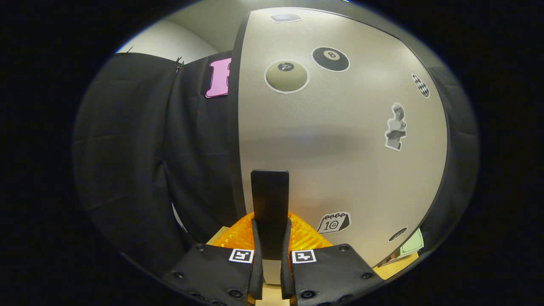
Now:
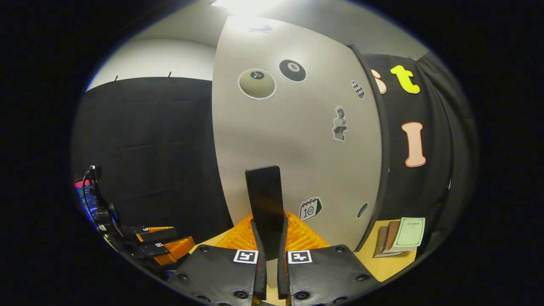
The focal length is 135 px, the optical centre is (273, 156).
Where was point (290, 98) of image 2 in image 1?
[326, 88]
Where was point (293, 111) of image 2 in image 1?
[329, 105]
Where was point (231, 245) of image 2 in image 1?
on the gripper
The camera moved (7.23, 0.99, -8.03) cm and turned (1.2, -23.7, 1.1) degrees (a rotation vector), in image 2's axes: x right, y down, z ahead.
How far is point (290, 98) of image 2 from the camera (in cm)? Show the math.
Match in image 1: (326, 88)
Lens distortion: too large to triangulate
Estimated depth ≈ 16.6 cm
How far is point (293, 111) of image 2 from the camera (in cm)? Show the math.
Match in image 1: (329, 105)
Lens distortion: too large to triangulate
Estimated depth ≈ 16.9 cm
